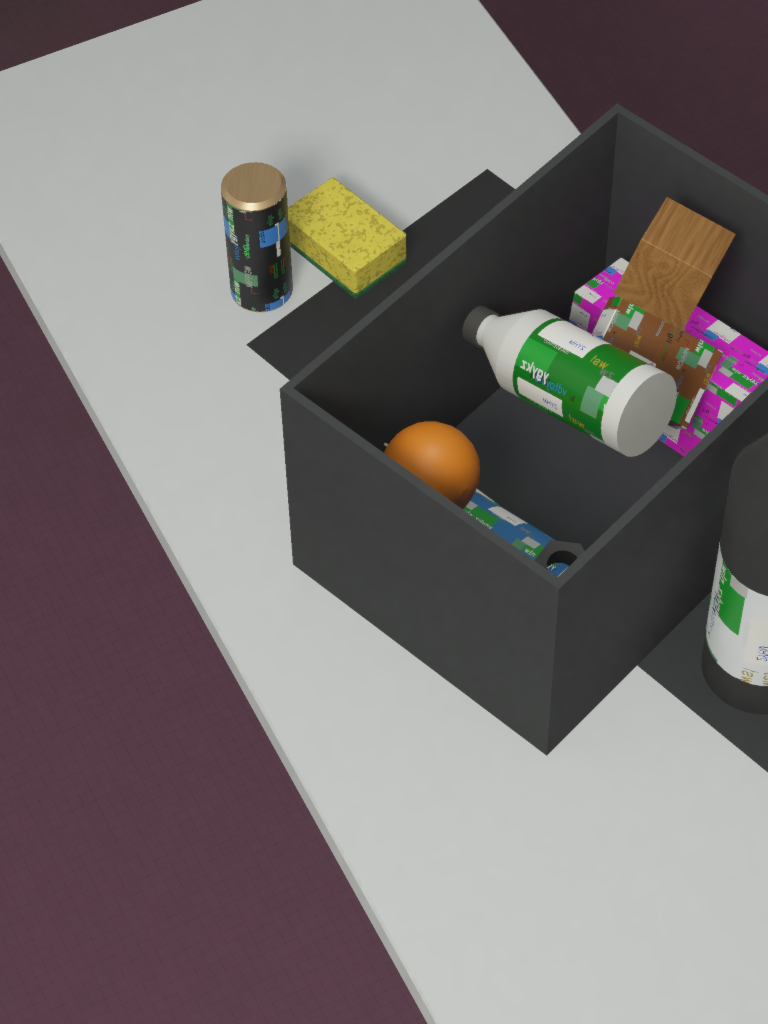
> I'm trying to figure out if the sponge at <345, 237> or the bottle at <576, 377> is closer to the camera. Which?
the bottle
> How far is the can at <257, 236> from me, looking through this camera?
approx. 2.07 m
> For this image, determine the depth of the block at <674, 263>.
approx. 1.90 m
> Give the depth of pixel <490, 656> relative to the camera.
approx. 1.86 m
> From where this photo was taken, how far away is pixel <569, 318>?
approx. 2.05 m
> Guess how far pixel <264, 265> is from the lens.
approx. 2.10 m
